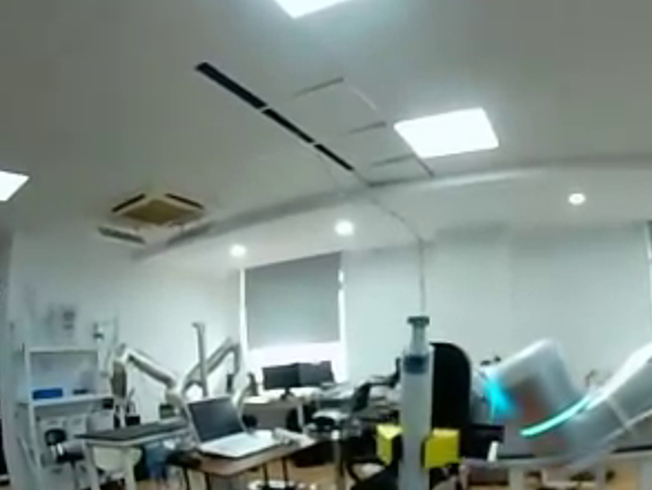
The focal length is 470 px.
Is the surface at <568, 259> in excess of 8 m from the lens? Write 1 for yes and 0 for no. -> 0
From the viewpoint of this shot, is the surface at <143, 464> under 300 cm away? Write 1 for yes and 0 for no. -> 0
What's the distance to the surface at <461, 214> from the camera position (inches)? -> 182.2 in.
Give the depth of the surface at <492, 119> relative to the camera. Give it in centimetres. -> 289.7 cm.
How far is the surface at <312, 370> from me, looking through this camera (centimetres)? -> 575.4 cm.
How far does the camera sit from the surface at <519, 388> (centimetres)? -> 52.5 cm.
